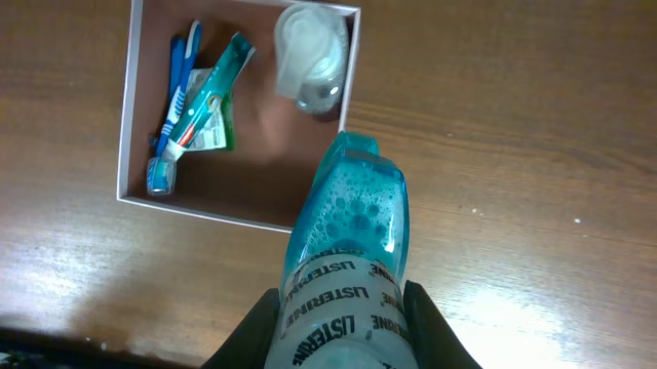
Pick the nearer of point (536, 21) and point (139, 247). Return JSON.

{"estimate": "point (536, 21)"}

From the camera's viewpoint, is point (59, 227) closer in than point (421, 98)? Return JSON.

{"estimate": false}

How far is point (193, 55) from me, looking through this camera in cm? Return JSON.

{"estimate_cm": 34.4}

Find out if point (347, 53) is farther than 16 cm from the camera
Return JSON.

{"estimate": true}

How far into the scene is point (60, 100), counting from the camera in cm? Return JSON.

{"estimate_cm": 39.3}

What distance separates point (347, 53) from point (193, 55) in cm? Return JSON.

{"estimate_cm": 17.3}

Kindly provide the distance between point (536, 21) and point (59, 227). Answer in cm. Return JSON.

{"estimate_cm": 59.7}

Kindly provide the distance between point (421, 98) and point (139, 247). Answer in cm. Return JSON.

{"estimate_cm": 37.5}

